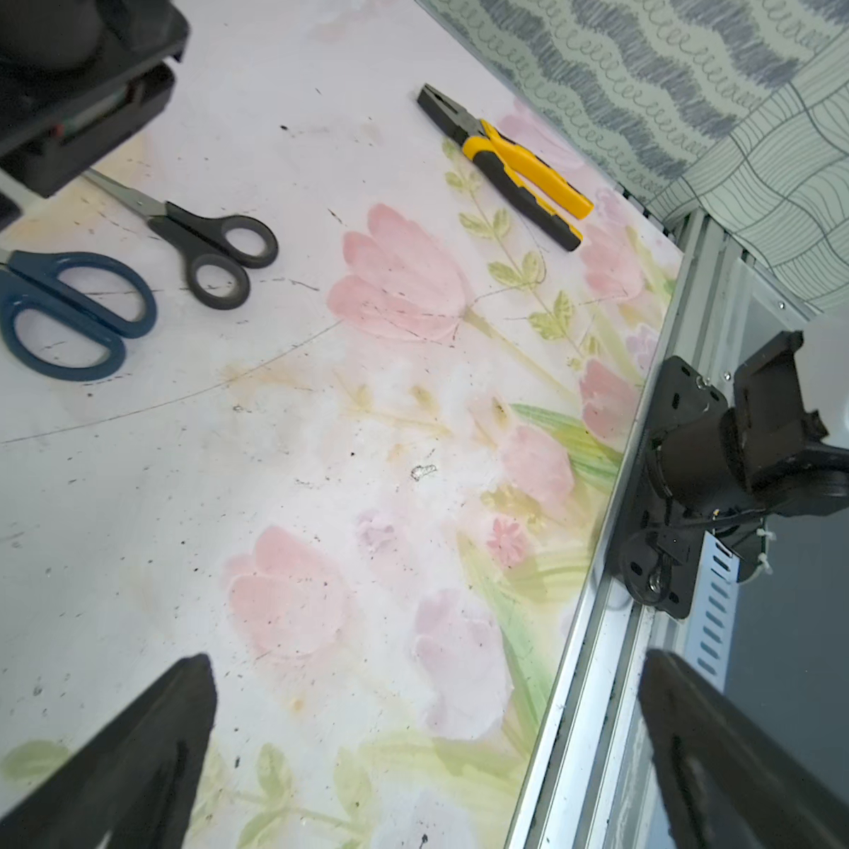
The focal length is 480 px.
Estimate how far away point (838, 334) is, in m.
0.242
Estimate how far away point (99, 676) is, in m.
0.207
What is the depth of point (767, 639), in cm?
36.4
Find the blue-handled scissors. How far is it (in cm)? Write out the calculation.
Location: (22, 281)
Opposite edges: (56, 378), (65, 252)
Span in pixels = √((65 − 56)² + (378 − 252)²) = 126 px
Physical span ≈ 6.4 cm
Distance = focal length × physical span ÷ span in pixels = 480 × 6.4 ÷ 126 = 24.4 cm
